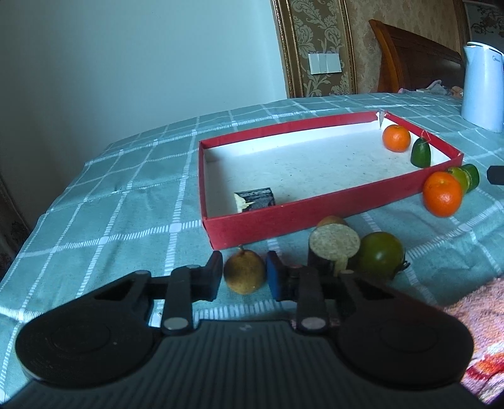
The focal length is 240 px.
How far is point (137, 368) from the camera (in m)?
0.039
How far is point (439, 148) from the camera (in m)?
0.237
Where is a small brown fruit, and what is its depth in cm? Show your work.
Location: (244, 274)
Edge pixels: (232, 254), (257, 290)
Span in pixels = √((257 − 232)² + (290 − 254)²) = 44 px
True span ≈ 2.8 cm
Distance from the camera = focal length × true span ÷ span in pixels = 240 × 2.8 ÷ 44 = 15.3 cm
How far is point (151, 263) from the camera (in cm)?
19.2
